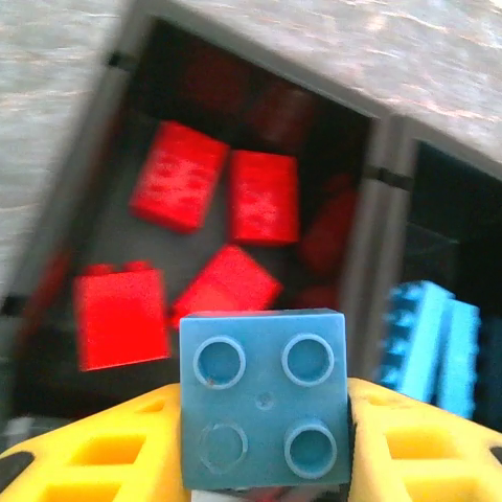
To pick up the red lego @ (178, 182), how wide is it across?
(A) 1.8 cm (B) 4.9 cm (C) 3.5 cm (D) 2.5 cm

C

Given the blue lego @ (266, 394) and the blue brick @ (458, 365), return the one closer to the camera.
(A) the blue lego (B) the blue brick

A

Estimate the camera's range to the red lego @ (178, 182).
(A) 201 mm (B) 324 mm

A

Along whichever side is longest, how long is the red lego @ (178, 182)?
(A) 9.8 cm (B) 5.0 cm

B

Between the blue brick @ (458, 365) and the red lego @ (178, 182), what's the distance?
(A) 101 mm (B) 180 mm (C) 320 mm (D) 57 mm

B

